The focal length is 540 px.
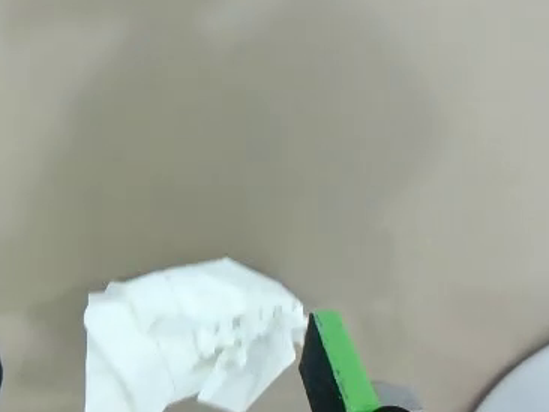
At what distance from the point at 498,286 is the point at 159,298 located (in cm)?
13.2

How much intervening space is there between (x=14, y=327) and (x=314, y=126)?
11.6 centimetres

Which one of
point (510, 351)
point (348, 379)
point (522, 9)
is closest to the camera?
point (348, 379)

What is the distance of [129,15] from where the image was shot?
136 mm

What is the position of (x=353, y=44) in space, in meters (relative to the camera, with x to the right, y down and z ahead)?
(0.023, -0.046, 0.152)

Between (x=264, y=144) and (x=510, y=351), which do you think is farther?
(x=510, y=351)

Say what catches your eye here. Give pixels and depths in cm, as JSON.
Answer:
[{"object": "beige tabletop", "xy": [170, 51], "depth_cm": 14.2}]

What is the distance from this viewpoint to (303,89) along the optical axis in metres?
0.154

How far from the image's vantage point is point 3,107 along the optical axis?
137 millimetres

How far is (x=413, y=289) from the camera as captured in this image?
0.187 m

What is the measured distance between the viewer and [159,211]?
0.158 meters

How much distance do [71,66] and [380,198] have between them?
0.101m

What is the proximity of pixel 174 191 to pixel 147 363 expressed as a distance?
0.052m

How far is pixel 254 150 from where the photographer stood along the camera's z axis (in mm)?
157

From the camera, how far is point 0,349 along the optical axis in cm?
16.5

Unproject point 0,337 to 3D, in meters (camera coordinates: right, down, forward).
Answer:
(-0.091, 0.045, 0.163)

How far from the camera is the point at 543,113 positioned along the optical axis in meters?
0.174

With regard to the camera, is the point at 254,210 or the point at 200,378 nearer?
the point at 200,378
